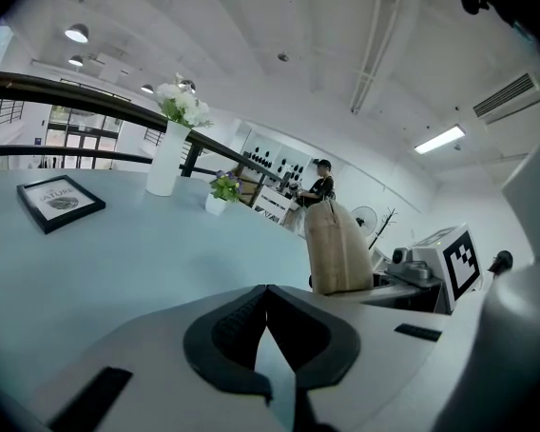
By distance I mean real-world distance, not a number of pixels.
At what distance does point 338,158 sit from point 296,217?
2.24 meters

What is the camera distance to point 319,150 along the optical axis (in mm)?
3542

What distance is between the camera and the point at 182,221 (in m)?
0.35

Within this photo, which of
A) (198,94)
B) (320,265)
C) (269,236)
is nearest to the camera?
(320,265)

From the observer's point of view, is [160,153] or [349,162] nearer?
[160,153]

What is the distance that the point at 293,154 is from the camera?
4751 millimetres

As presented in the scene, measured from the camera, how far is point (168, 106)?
0.28 meters

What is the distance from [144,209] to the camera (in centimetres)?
29.4

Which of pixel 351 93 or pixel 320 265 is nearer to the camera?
pixel 320 265

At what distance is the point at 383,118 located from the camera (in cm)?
249.4

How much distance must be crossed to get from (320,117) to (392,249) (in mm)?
3856

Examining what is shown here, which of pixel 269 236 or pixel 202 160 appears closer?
pixel 269 236

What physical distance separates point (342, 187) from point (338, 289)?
383.2 cm

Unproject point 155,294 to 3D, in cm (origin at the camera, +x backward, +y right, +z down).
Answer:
(-15.2, -15.9, 11.1)

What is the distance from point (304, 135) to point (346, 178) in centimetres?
153.0

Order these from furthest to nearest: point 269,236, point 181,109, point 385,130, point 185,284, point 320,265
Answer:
point 385,130, point 269,236, point 181,109, point 185,284, point 320,265

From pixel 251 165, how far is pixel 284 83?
3360mm

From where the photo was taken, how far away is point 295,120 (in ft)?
10.89

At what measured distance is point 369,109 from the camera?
2520mm

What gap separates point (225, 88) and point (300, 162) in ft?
11.14

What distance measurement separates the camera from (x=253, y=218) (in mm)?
660

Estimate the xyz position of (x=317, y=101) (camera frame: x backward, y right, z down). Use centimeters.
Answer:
(-303.9, 124.7, -296.1)

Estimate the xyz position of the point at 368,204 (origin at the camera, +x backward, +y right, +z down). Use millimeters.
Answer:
(-3229, 2478, -292)
